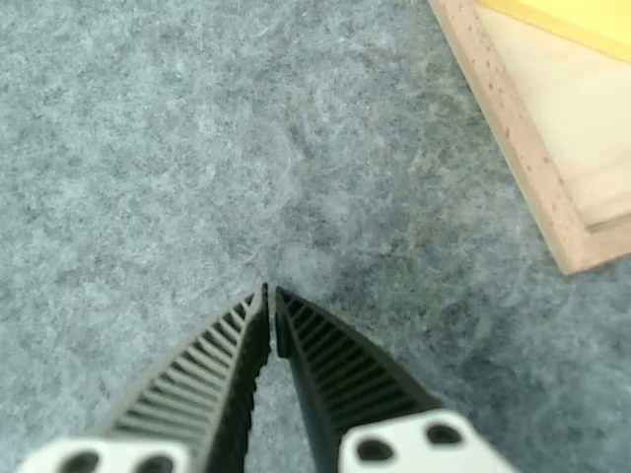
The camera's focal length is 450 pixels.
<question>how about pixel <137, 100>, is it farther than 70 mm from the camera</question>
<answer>yes</answer>
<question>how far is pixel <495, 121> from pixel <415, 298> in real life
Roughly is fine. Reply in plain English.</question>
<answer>The actual distance between pixel <415, 298> and pixel <495, 121> is close to 59 mm.</answer>
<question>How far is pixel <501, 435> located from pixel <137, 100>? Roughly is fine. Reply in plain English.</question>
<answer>The segment joining pixel <501, 435> and pixel <137, 100> has a length of 154 mm.</answer>
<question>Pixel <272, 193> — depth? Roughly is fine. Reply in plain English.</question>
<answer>Pixel <272, 193> appears at a camera distance of 144 mm.</answer>
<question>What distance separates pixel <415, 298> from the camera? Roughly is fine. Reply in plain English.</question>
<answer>Pixel <415, 298> sits 134 mm from the camera.</answer>
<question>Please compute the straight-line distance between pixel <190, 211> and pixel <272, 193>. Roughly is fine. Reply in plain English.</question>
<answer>The Euclidean distance from pixel <190, 211> to pixel <272, 193> measures 27 mm.</answer>
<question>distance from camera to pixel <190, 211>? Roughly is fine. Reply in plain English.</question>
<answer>From the viewpoint of this photo, pixel <190, 211> is 146 mm away.</answer>
